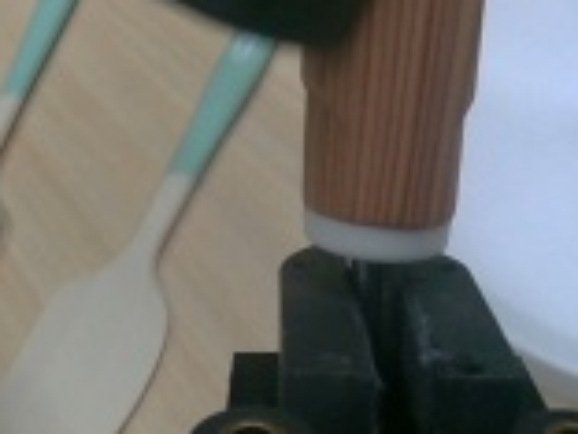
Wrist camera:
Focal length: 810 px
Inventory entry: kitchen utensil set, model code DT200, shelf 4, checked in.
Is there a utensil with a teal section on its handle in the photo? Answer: Yes, there is a utensil with a teal section on its handle.
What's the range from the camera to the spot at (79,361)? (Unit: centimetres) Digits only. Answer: 23.4
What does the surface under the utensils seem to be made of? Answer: It seems to be made of light wood or a wood-look laminate.
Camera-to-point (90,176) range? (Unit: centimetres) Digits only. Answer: 28.3
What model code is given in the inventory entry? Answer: DT200
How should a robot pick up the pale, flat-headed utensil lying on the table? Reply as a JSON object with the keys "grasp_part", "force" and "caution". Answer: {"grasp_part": "handle", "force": "gentle but firm", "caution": "keep the flat head from knocking into nearby items"}
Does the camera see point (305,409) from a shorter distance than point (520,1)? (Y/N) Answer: Y.
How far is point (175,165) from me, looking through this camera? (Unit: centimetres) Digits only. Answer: 28.2
